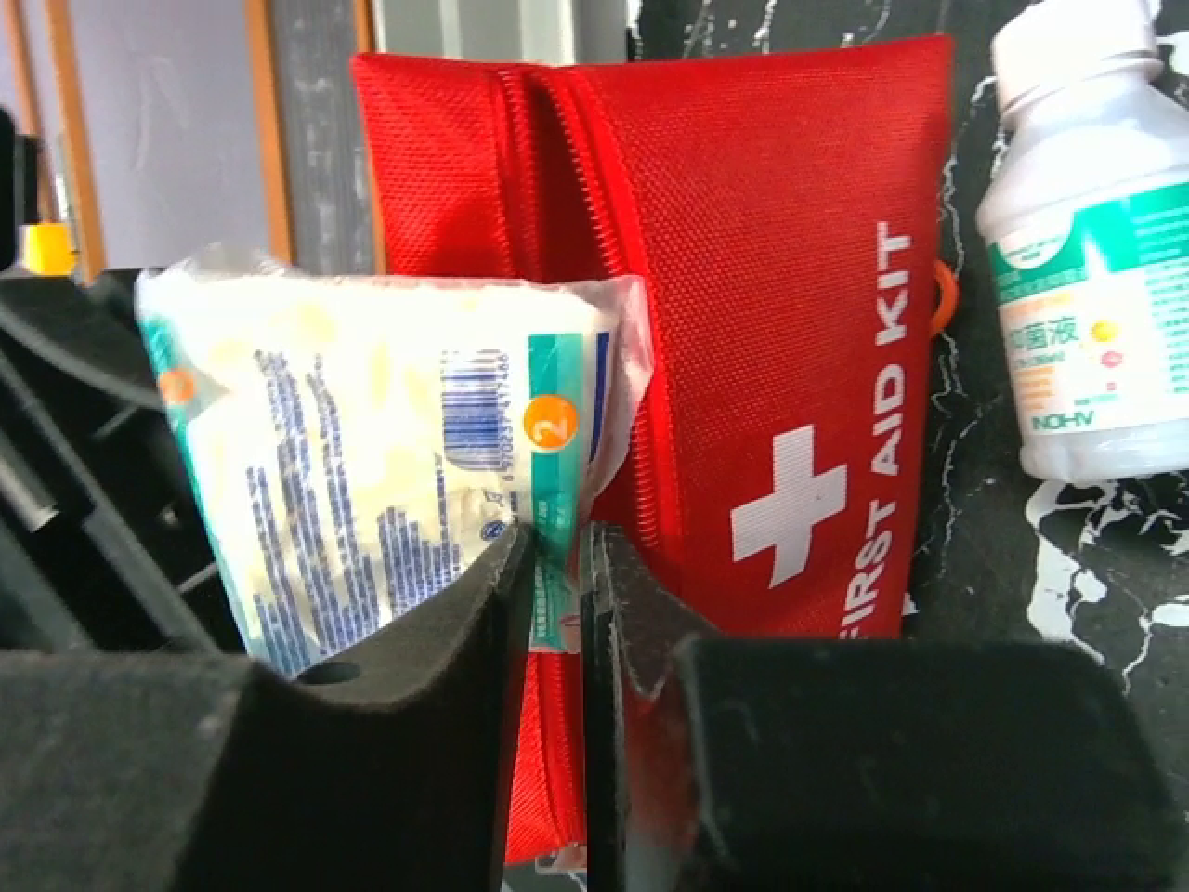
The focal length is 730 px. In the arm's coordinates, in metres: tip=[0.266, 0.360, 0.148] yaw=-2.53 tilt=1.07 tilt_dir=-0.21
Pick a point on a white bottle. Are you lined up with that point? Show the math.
White bottle: at (1084, 212)
Spot straight below the gripper: (556, 535)
Gap right in the picture ~ 0.063 m
Gap up in the picture ~ 0.065 m
Picture right, in the arm's axes = (cos(yaw), sin(yaw)) = (cos(-2.53), sin(-2.53)) = (-0.819, -0.574)
Picture up, in the arm's axes = (-sin(yaw), cos(yaw)) = (0.574, -0.819)
Move = gap right * picture right + gap up * picture up = 0.063 * (-0.819, -0.574) + 0.065 * (0.574, -0.819) = (-0.014, -0.089) m
Goal = tip + move = (0.266, 0.360) + (-0.014, -0.089) = (0.252, 0.271) m
Distance to move = sqrt((-0.014)**2 + (-0.089)**2) = 0.090 m
Lined up (within 0.02 m)? 0.090 >= 0.02, so no
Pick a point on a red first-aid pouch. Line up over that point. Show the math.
Red first-aid pouch: at (757, 184)
Spot straight below the gripper: (556, 535)
Gap right in the picture ~ 0.028 m
Gap up in the picture ~ 0.067 m
Picture right, in the arm's axes = (cos(yaw), sin(yaw)) = (cos(-2.53), sin(-2.53)) = (-0.819, -0.574)
Picture up, in the arm's axes = (-sin(yaw), cos(yaw)) = (0.574, -0.819)
Move = gap right * picture right + gap up * picture up = 0.028 * (-0.819, -0.574) + 0.067 * (0.574, -0.819) = (0.016, -0.071) m
Goal = tip + move = (0.266, 0.360) + (0.016, -0.071) = (0.282, 0.289) m
Distance to move = sqrt(0.016**2 + (-0.071)**2) = 0.073 m
Lined up already (within 0.02 m)? 0.073 >= 0.02, so no
